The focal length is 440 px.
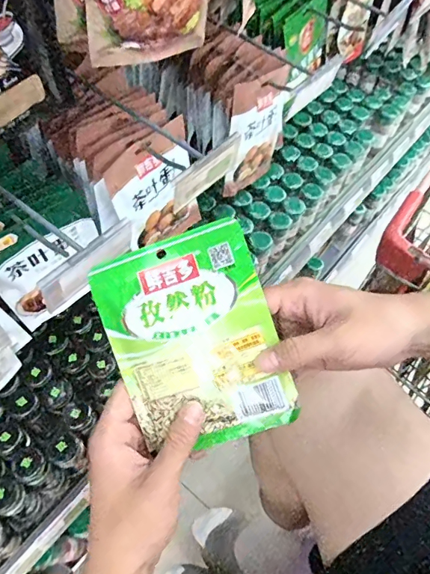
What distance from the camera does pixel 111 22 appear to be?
0.371 metres

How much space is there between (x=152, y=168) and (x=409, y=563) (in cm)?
52.6

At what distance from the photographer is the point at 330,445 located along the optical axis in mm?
482

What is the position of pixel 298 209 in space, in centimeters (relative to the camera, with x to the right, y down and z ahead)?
(14.4, -13.5, 76.4)

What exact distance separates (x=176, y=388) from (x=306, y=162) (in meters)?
0.619

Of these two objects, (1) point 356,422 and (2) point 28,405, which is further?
(2) point 28,405

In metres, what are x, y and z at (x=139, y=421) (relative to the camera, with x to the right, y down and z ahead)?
(-0.059, 0.104, 0.341)

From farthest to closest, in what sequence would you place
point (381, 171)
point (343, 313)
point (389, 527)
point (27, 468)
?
point (381, 171), point (27, 468), point (389, 527), point (343, 313)

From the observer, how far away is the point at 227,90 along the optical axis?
577 mm

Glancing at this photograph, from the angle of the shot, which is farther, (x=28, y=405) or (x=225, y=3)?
(x=28, y=405)

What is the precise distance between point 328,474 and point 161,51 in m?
0.468

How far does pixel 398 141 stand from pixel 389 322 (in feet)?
2.771

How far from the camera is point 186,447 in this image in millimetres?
314

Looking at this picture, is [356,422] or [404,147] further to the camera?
[404,147]

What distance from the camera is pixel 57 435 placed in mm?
569

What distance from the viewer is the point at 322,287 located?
1.078 feet

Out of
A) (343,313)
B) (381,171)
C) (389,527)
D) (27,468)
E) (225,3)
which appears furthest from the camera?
(381,171)

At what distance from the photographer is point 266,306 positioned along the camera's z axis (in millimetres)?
321

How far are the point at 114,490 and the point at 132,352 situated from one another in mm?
96

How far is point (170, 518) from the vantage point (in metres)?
0.297

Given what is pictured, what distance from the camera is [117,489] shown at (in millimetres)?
305

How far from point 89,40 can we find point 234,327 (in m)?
0.281

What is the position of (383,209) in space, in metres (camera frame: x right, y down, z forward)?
(0.433, -0.200, 1.131)
